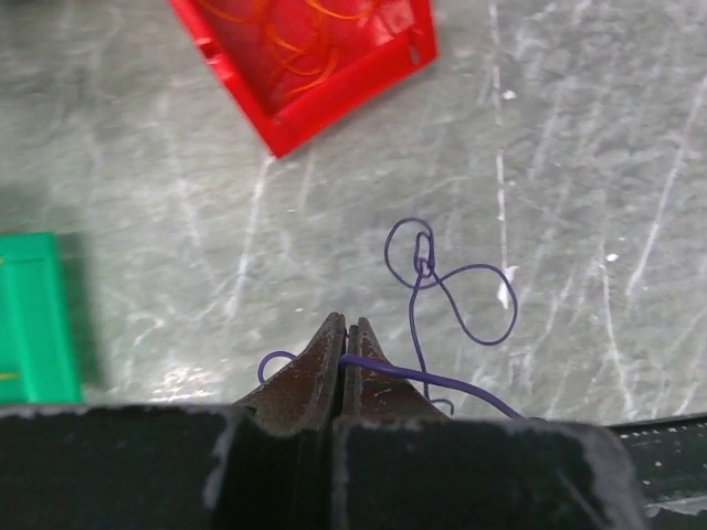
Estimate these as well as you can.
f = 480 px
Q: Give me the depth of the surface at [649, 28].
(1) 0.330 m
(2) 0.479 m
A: (1) 0.330 m
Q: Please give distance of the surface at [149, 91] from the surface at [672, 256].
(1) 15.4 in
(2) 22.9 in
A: (1) 15.4 in
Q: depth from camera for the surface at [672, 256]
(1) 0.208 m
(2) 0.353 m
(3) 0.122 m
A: (2) 0.353 m
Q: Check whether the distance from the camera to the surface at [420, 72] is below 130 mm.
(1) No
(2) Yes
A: (1) No
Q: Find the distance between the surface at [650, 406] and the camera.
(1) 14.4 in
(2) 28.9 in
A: (1) 14.4 in
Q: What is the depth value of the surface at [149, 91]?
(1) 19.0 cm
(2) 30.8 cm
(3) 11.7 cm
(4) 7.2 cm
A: (2) 30.8 cm
